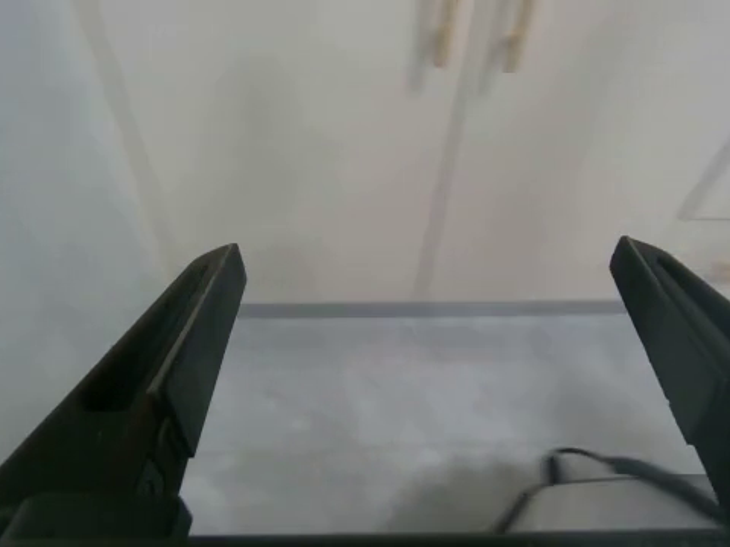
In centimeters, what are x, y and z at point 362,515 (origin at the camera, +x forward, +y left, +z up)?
(72.6, 0.4, -36.5)

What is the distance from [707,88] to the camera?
54.9 centimetres

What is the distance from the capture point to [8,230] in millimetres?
424

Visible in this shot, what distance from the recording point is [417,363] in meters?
0.866

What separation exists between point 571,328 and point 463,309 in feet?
0.734

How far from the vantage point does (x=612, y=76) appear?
530mm

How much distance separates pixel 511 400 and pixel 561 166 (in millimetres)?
423

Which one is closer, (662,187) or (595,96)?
(595,96)

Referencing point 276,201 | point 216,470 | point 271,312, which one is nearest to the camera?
point 276,201

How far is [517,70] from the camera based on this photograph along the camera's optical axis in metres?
0.519

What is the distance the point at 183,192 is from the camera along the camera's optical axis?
0.614 metres

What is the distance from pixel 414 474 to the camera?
76.1 cm

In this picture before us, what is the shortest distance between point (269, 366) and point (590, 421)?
56.6 cm

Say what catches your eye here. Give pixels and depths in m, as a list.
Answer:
- grey floor [364, 426]: 0.796 m

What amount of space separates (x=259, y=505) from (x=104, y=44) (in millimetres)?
621

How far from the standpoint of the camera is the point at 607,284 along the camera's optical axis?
830 millimetres

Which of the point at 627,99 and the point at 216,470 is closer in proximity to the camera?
the point at 627,99

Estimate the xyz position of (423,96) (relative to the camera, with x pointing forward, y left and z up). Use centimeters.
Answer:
(53.6, -6.4, 19.5)
